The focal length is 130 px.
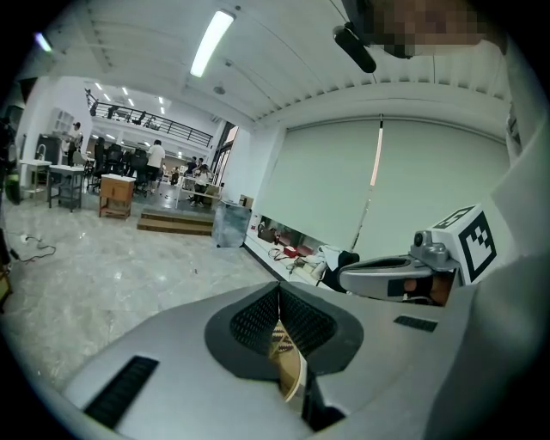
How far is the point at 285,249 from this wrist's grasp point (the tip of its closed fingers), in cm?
177.3

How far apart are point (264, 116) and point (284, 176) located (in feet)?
5.619

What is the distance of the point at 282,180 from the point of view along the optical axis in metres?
2.246

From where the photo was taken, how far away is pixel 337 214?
1538 millimetres

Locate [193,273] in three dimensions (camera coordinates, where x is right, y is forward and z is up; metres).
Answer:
(-0.975, 1.318, -0.656)

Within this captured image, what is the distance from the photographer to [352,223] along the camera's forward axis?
139.8cm

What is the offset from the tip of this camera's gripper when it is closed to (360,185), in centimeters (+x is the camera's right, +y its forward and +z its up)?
(99.8, 125.1, 45.1)

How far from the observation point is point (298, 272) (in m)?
1.520

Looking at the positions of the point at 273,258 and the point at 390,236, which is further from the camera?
the point at 273,258

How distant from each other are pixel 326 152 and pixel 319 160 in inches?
6.32

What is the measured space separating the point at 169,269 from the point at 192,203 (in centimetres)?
277.5

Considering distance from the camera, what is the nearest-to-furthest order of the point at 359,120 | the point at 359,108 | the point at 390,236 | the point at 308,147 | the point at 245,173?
1. the point at 390,236
2. the point at 359,108
3. the point at 359,120
4. the point at 308,147
5. the point at 245,173

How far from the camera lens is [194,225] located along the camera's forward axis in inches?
96.28

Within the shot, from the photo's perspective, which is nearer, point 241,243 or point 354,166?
point 354,166

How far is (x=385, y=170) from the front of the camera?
1.156 m

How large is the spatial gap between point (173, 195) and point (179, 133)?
261.4 centimetres

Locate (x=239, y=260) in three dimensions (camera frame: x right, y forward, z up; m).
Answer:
(-0.592, 1.990, -0.684)

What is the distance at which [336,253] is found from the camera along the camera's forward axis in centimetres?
130.3

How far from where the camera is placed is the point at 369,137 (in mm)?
1276

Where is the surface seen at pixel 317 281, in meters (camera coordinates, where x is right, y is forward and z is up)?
(0.465, 1.332, -0.707)

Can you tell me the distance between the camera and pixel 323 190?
169.6 centimetres

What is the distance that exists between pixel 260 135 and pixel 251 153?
0.472m

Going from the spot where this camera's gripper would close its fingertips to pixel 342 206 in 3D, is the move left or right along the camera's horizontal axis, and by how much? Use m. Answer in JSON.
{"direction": "right", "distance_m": 0.816}

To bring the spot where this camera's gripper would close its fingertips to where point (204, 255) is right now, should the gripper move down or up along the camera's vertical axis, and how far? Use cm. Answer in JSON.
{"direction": "down", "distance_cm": 50.7}

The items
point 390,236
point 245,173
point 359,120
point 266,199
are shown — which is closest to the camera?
point 390,236

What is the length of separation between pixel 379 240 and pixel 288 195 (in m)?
1.449

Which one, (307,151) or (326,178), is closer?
(326,178)
